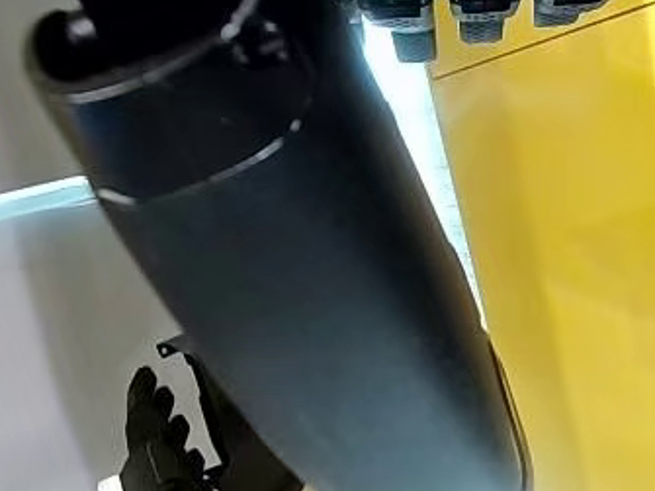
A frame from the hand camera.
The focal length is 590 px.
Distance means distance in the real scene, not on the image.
Going straight from the spot at pixel (376, 98) to the spot at pixel (333, 159) covers 0.01 m.
The distance from the camera to the spot at pixel (77, 132) is 0.06 m.
The estimated depth of the spot at pixel (173, 270) from the camera is 0.07 m.
Of the spot at pixel (419, 8) and the spot at pixel (376, 98), the more distant from the viewpoint is the spot at pixel (419, 8).
Checking the spot at pixel (403, 298) against the spot at pixel (579, 466), the farther from the camera turns out to be the spot at pixel (579, 466).
Judging by eye, the spot at pixel (333, 159) is 0.06 m from the camera.
The distance separating the spot at pixel (403, 298) and the spot at pixel (77, 132) is roughly 0.04 m.
